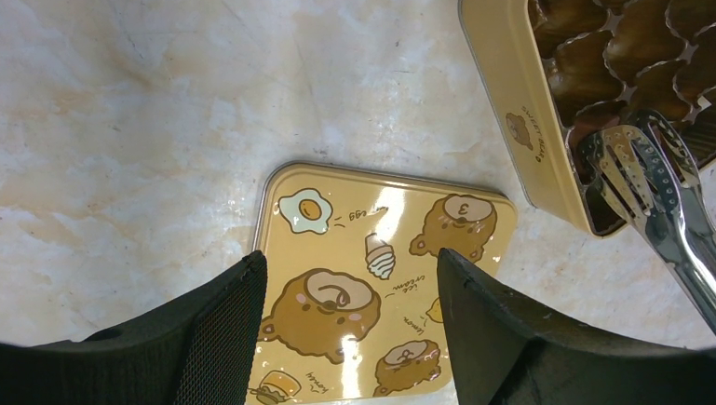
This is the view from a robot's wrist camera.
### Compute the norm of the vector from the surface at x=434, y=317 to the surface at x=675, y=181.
17.6 centimetres

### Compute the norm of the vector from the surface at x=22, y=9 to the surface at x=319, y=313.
22.6 centimetres

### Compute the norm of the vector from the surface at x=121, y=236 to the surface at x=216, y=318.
17.4 centimetres

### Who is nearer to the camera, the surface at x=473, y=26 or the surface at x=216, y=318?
The surface at x=216, y=318

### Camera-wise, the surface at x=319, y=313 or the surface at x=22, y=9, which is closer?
The surface at x=22, y=9

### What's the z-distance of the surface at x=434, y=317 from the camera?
30.9 centimetres

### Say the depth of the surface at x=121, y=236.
22.7 centimetres

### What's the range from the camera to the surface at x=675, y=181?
21.7 centimetres

